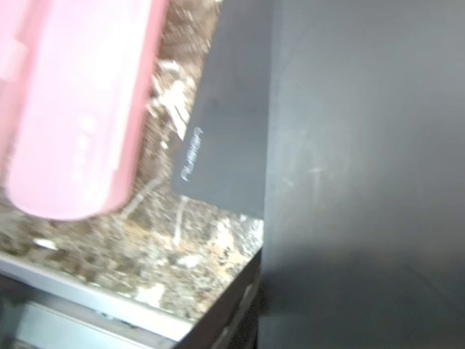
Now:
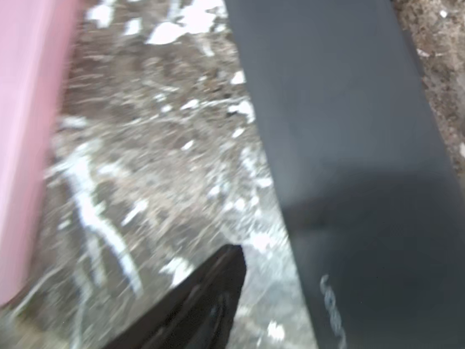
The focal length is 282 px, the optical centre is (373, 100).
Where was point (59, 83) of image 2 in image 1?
[158, 33]
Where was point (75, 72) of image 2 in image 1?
[171, 29]
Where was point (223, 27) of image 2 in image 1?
out of view
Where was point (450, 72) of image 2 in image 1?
out of view
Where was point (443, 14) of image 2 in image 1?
out of view
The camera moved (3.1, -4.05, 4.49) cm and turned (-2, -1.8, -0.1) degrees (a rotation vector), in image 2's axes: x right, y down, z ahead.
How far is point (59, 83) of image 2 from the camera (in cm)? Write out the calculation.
Match in image 1: (158, 33)
Lens distortion: small
With the camera's turn undone = (158, 33) rotated by (2, 1.8, 0.1) degrees = (170, 24)
Shift in x = 170 − 59 = 111 px
Pixels from centre = 170 − 373 = -203 px
Depth = (focal length × move right − pixels from centre × move ahead) ÷ shift = (282 × 3.1 − (-203) × 4.49) ÷ 111 = (874.2 − (-911.47)) ÷ 111 = 1785.67 ÷ 111 = 16.1 cm
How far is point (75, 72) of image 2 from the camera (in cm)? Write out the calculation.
Match in image 1: (171, 29)
Lens distortion: small
With the camera's turn undone = (171, 29) rotated by (2, 1.8, 0.1) degrees = (182, 20)
Shift in x = 182 − 75 = 107 px
Pixels from centre = 182 − 373 = -191 px
Depth = (focal length × move right − pixels from centre × move ahead) ÷ shift = (282 × 3.1 − (-191) × 4.49) ÷ 107 = (874.2 − (-857.59)) ÷ 107 = 1731.79 ÷ 107 = 16.2 cm
